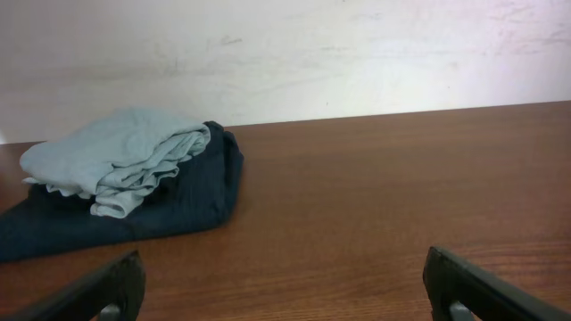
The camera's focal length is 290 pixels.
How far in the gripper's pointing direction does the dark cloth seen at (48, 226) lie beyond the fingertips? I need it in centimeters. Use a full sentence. Looking down the gripper's axis, the fingertips are behind the dark cloth seen at (48, 226) by 18 centimeters.
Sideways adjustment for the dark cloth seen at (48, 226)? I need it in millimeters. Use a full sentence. The lateral shift required before the jaws line up with the dark cloth seen at (48, 226) is 259 millimeters to the left.
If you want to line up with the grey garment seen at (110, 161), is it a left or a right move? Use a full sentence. Aligning the TCP with the grey garment seen at (110, 161) requires a shift to the left.
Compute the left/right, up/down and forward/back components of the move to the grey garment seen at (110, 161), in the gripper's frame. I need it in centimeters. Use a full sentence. In the gripper's frame, the offset from the fingertips to the grey garment seen at (110, 161) is 20 centimeters to the left, 7 centimeters down and 22 centimeters forward.
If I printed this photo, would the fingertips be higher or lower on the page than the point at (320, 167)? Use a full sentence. In the photo, the fingertips appear lower than the point at (320, 167).
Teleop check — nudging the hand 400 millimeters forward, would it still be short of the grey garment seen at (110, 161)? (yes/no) No
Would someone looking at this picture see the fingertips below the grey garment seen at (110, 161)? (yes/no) Yes.
